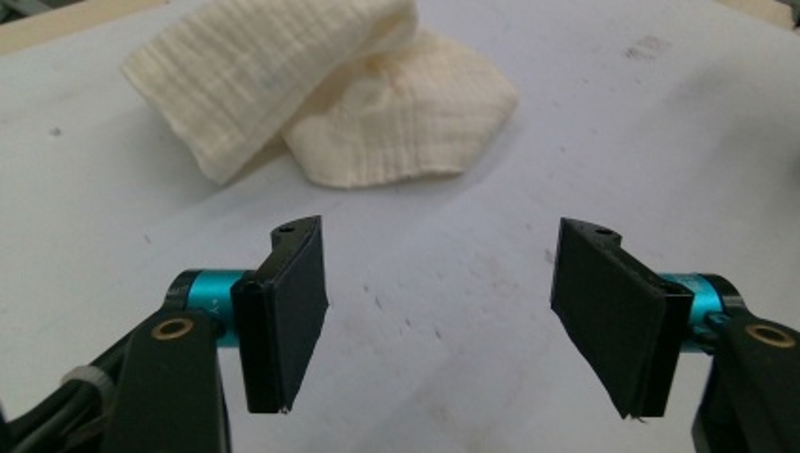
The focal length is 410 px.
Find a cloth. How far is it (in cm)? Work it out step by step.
Pixel: (321, 72)
Edges: (142, 93), (516, 93)
Size in the image = 516 - 142 = 374 px
Actual size ≈ 20.5 cm
Depth = focal length × actual size / size in the image = 410 × 20.5 / 374 = 22.5 cm
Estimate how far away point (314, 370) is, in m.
0.168
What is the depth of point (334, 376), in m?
0.168
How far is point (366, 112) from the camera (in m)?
0.232
